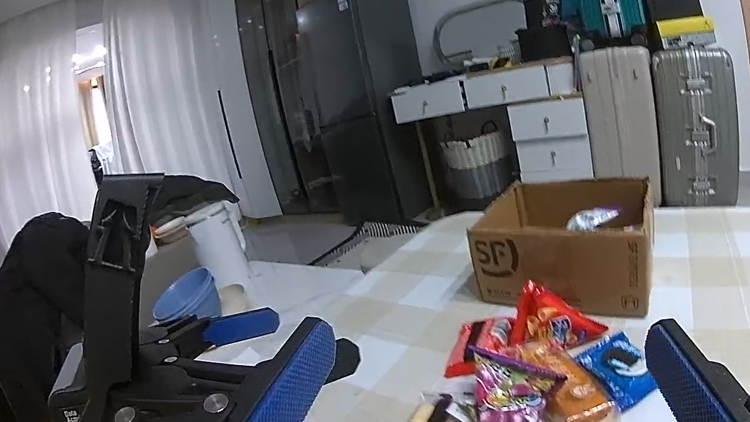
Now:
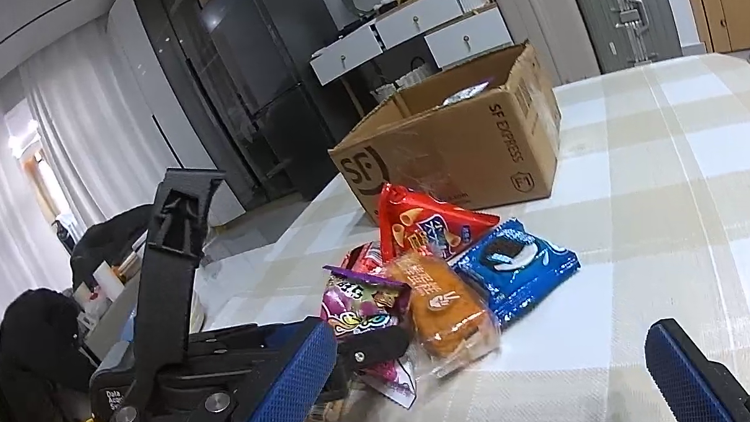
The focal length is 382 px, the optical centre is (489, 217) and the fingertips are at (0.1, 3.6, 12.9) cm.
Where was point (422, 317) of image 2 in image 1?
[563, 400]
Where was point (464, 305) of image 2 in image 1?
[595, 396]
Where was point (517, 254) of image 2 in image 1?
[633, 364]
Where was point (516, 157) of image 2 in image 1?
[632, 284]
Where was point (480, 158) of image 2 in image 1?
[604, 278]
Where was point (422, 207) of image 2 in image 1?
[556, 308]
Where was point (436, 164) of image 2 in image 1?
[565, 272]
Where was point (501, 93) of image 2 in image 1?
[641, 236]
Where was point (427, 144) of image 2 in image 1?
[565, 255]
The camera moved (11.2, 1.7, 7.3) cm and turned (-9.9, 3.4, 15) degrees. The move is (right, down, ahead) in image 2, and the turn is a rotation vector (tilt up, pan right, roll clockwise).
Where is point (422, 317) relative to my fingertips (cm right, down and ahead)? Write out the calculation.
In image 1: (563, 400)
Lens distortion: too large to triangulate
Depth: about 21.9 cm
Right of the camera: about -4.0 cm
Down from the camera: about 5.9 cm
Offset = (right, down, depth) - fingertips = (-4.0, 5.9, 21.9) - (0.1, 3.6, 12.9) = (-4.1, 2.3, 9.0) cm
If I closed now, would that point be between the fingertips? no
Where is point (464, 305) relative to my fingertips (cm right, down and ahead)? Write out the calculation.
In image 1: (595, 396)
Lens distortion: too large to triangulate
Depth: about 22.2 cm
Right of the camera = (x - centre x) * depth / focal length = (464 - 489) * 22.2 / 382 = -1.5 cm
Down from the camera = (y - centre y) * depth / focal length = (305 - 217) * 22.2 / 382 = 5.1 cm
Offset = (right, down, depth) - fingertips = (-1.5, 5.1, 22.2) - (0.1, 3.6, 12.9) = (-1.6, 1.5, 9.3) cm
If I closed now, would that point be between the fingertips? no
